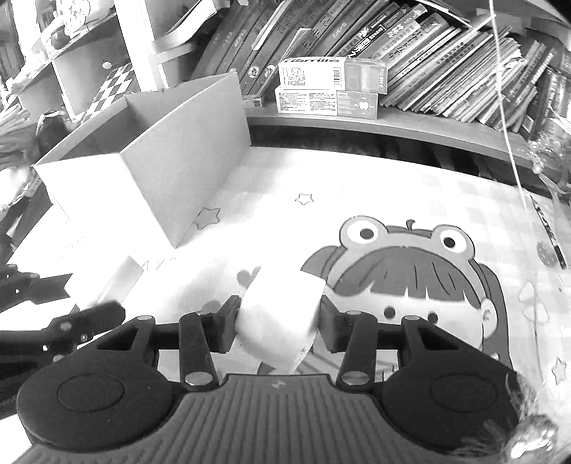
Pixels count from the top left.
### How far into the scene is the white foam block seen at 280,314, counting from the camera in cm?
12.4 centimeters.

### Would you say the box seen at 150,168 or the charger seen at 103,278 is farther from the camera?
The box.

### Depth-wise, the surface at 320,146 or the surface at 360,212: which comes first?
The surface at 360,212.

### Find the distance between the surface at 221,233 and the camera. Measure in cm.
26.8 centimeters.

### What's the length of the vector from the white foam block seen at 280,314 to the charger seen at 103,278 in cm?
11.2 centimeters.

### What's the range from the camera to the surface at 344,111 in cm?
32.7 centimeters.

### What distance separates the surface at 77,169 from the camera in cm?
20.7 centimeters.

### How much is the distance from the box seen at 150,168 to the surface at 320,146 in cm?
25.7 centimeters.

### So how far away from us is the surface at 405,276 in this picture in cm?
20.5 centimeters.

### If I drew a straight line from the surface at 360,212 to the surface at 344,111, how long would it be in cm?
16.0 centimeters.

